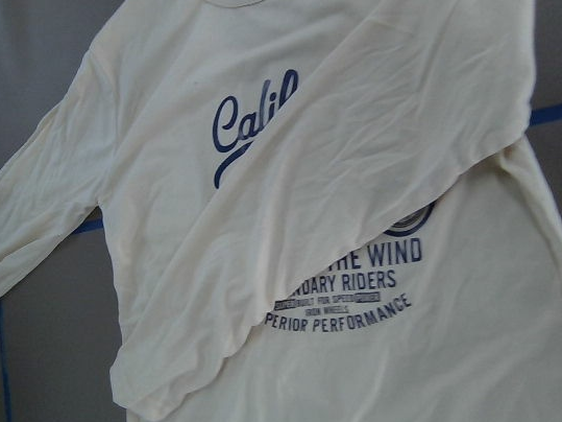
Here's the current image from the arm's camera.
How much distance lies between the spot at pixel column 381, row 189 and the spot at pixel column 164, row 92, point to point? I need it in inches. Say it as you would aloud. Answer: Nine inches.
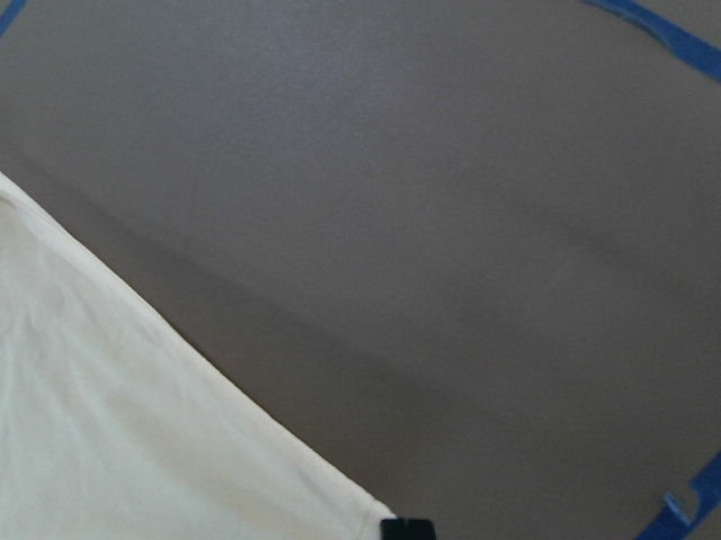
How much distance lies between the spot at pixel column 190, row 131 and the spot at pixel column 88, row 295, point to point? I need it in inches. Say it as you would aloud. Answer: Four inches.
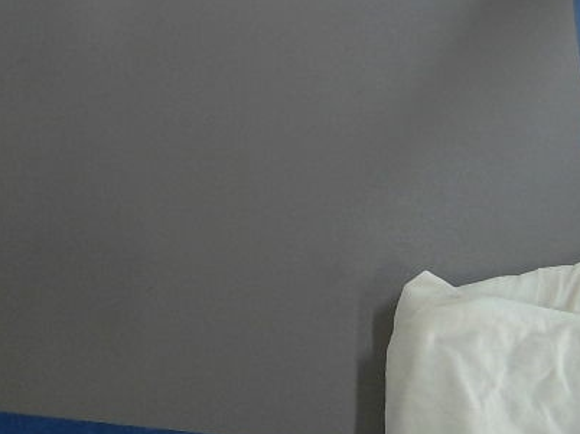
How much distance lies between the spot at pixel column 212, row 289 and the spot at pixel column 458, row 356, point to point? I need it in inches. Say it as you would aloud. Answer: Five inches.
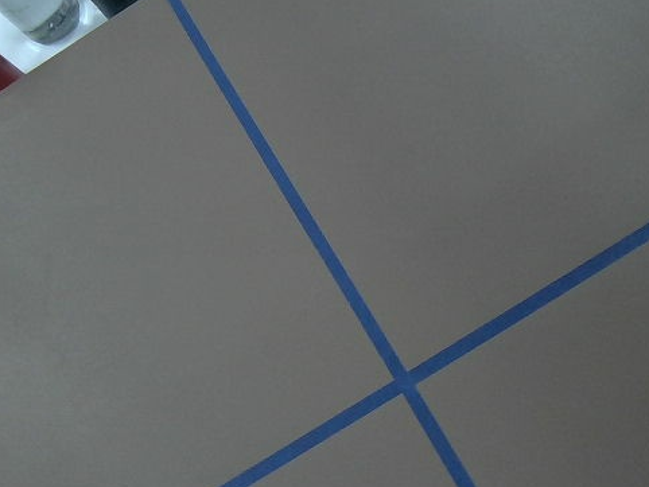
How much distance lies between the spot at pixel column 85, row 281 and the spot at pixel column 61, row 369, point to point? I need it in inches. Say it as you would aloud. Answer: Three inches.
